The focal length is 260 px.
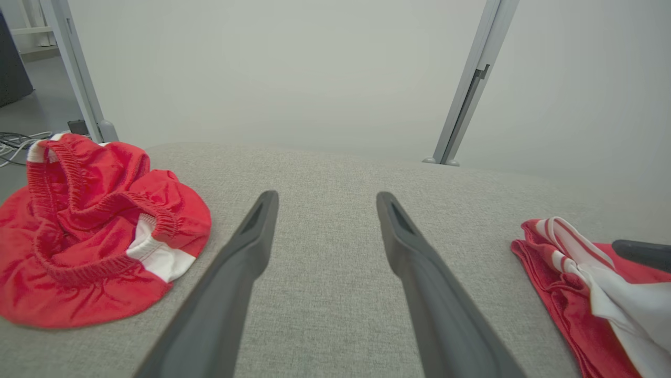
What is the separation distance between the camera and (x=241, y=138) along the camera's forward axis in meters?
0.755

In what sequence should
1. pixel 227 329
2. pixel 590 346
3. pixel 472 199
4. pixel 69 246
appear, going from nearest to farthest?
pixel 227 329
pixel 590 346
pixel 69 246
pixel 472 199

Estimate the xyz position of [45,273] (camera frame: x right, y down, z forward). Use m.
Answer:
(-0.207, 0.065, 0.173)

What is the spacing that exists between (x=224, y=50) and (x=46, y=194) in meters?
0.526

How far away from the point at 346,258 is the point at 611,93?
83.9 cm

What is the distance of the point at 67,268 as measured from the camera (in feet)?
0.544

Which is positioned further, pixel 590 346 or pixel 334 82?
pixel 334 82

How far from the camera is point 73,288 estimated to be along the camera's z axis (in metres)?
0.175

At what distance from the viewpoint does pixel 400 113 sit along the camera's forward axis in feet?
2.243

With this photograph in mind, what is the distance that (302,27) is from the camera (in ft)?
1.942

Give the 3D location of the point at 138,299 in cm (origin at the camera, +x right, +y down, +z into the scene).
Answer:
(-14.6, 8.7, 18.7)

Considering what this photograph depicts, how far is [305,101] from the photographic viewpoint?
683 mm

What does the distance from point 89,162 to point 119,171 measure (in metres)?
0.027

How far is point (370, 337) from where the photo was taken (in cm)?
18.6

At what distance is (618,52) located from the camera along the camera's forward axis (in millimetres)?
567

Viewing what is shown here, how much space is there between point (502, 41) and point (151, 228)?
29.41 inches

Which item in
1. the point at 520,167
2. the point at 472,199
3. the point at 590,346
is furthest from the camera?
the point at 520,167

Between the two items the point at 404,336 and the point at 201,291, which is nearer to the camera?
the point at 201,291

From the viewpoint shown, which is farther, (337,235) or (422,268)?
(337,235)

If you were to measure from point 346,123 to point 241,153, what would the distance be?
358 millimetres

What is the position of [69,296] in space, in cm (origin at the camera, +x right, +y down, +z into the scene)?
(-18.7, 8.1, 17.2)

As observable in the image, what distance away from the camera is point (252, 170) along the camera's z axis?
36.4 centimetres

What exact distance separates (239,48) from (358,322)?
65.8cm
